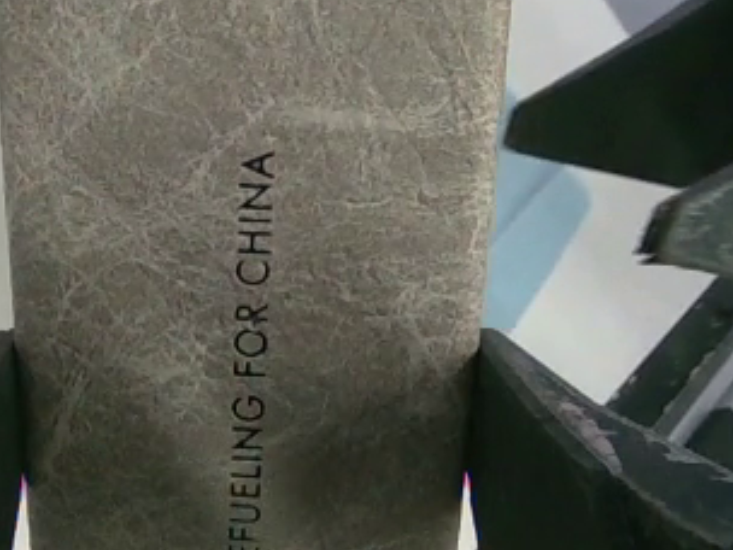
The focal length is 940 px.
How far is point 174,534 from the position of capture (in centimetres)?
13.1

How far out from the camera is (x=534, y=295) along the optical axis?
528mm

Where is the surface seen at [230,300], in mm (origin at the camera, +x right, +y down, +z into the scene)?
(-18, 3, 122)

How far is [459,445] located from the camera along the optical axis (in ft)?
0.436

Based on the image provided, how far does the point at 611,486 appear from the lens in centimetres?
8.9

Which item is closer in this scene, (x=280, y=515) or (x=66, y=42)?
(x=66, y=42)

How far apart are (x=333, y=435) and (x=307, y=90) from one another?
47 millimetres

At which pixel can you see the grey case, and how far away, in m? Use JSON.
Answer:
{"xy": [259, 259], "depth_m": 0.121}

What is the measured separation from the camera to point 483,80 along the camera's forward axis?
4.62 inches

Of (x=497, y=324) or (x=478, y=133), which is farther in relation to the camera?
(x=497, y=324)

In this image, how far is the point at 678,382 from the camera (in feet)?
1.910

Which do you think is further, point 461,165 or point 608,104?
point 608,104

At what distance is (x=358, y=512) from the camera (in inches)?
5.21

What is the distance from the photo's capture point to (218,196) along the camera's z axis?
0.388ft

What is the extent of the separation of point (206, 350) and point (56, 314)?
0.020m

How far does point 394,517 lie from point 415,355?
0.078 ft

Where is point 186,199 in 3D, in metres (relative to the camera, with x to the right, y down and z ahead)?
(-0.023, -0.010, 0.118)

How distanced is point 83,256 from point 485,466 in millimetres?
60
